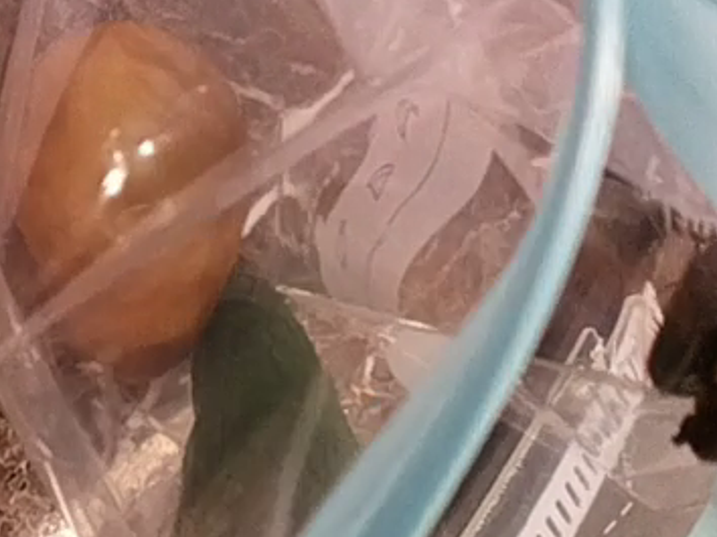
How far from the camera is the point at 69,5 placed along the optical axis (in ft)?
0.637

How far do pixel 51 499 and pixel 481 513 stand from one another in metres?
0.179

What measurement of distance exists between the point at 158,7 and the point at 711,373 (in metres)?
0.204

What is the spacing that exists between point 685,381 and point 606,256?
1.101 ft

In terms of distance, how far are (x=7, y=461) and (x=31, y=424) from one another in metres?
0.013

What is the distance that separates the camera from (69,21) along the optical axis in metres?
0.194

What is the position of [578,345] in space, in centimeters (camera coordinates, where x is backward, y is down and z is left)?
(-33.9, 3.8, -11.2)

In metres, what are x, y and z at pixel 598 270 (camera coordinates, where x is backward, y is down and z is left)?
(-0.360, 0.001, -0.129)

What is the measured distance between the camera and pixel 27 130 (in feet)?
0.617

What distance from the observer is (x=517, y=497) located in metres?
0.298

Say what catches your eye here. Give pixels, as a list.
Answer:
- teal zipper (507, 361)

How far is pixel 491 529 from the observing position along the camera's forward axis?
0.285 m

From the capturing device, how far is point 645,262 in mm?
391

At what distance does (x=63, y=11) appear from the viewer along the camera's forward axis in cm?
19.4

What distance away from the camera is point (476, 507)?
0.282 m
